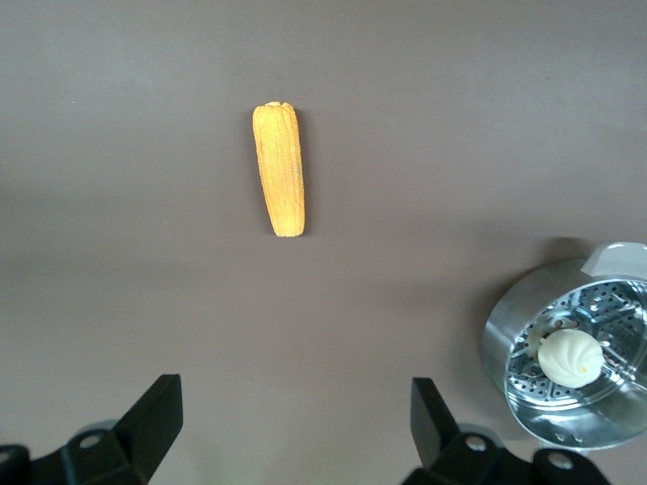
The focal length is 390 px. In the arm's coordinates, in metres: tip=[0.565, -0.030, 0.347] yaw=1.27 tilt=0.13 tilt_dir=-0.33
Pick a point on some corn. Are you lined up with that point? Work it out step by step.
Corn: pixel (275, 125)
Going straight down, the gripper lands at: (315, 223)
Error right in the picture ≈ -0.041 m
Error up in the picture ≈ 0.119 m
Picture right, in the arm's axes = (cos(yaw), sin(yaw)) = (cos(1.27), sin(1.27)) = (0.296, 0.955)
Picture up, in the arm's axes = (-sin(yaw), cos(yaw)) = (-0.955, 0.296)
Move = error right × picture right + error up × picture up = -0.041 × (0.296, 0.955) + 0.119 × (-0.955, 0.296) = (-0.126, -0.004) m
New position = tip + move = (0.565, -0.030) + (-0.126, -0.004) = (0.439, -0.034) m
Length of the move = √((-0.126)² + (-0.004)²) = 0.126 m
Lined up (within 0.02 m)? 0.126 ≥ 0.02, so no
